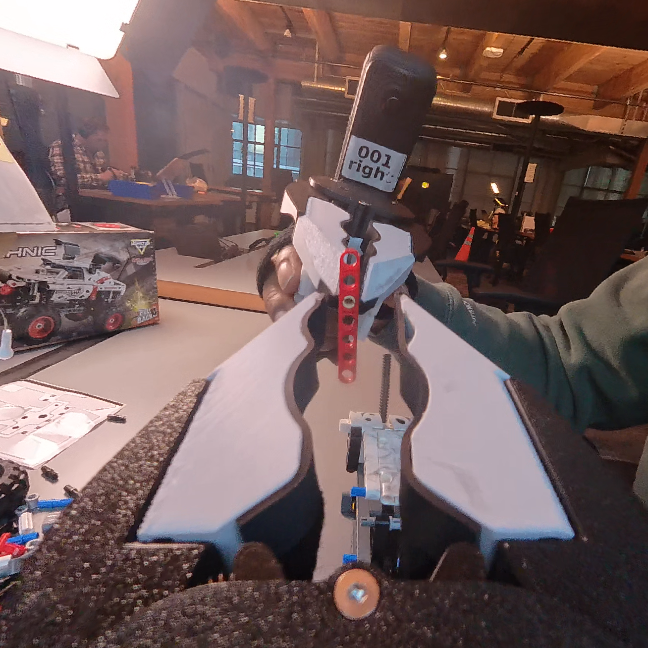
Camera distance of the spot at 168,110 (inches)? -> 135.9 inches
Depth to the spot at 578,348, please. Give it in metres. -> 0.360 metres
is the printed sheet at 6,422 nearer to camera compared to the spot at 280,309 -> no
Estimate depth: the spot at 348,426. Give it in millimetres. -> 309 millimetres
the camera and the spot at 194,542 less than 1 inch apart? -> no
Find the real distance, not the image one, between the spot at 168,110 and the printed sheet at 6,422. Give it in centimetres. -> 366.5 centimetres
